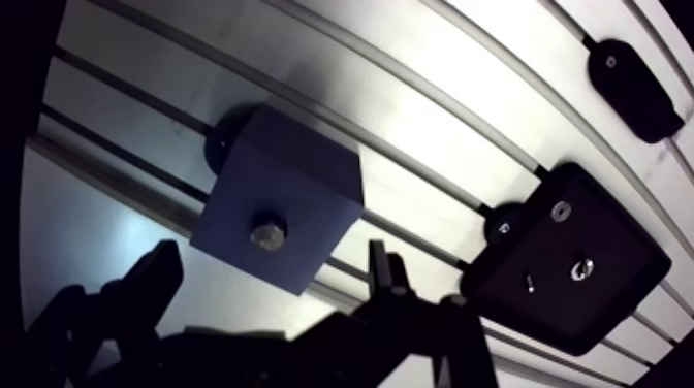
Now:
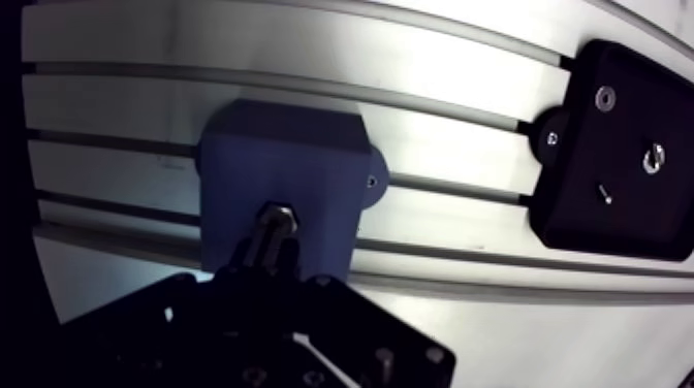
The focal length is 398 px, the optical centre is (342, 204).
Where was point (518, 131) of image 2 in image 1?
[479, 211]
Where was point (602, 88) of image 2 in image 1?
[561, 202]
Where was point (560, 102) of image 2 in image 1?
[522, 201]
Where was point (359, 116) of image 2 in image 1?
[358, 156]
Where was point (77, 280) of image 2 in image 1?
[53, 199]
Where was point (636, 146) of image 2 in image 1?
[570, 255]
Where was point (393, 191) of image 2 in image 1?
[361, 223]
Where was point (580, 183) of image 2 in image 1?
[513, 268]
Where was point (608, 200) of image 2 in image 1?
[531, 289]
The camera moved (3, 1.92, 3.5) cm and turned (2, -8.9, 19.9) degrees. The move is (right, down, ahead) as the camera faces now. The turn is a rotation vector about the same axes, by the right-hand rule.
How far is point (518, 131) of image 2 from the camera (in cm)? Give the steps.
In image 1: (479, 211)
Lens distortion: too large to triangulate
Depth ≈ 24.3 cm
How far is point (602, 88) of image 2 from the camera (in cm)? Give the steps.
In image 1: (561, 202)
Lens distortion: too large to triangulate
Depth ≈ 21.4 cm
